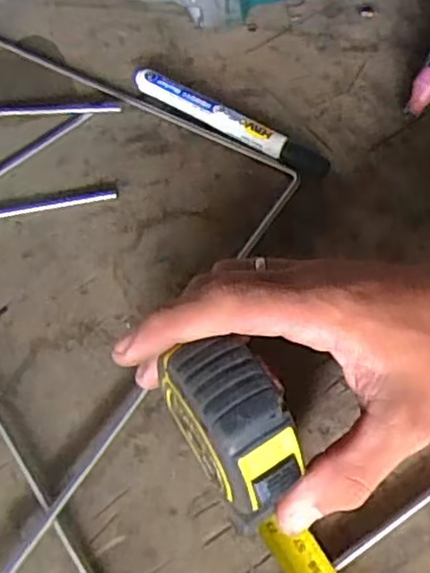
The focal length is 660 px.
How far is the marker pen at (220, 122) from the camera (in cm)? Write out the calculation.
Edges: (134, 74), (328, 171)
Physical span parallel to the image plane ≈ 13.3 cm
Apparent span = sqrt((328 - 134)^2 + (171 - 74)^2) = 217 px
Depth = focal length * physical span / apparent span = 660 * 13.3 / 217 = 40.5 cm
